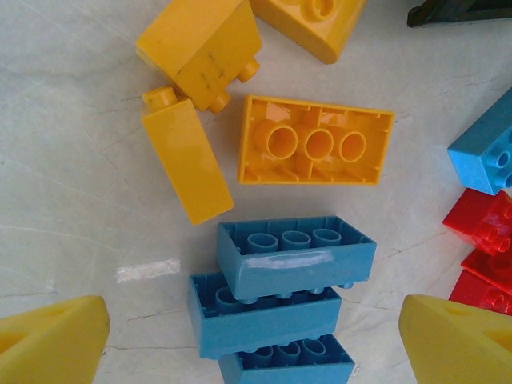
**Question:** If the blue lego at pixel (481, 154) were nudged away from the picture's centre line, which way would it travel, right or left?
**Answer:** right

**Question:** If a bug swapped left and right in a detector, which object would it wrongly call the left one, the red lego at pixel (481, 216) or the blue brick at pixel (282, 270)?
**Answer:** the red lego

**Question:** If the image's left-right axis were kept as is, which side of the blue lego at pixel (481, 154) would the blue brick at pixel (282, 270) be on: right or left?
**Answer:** left

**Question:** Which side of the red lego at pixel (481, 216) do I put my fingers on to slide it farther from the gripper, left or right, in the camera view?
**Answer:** left

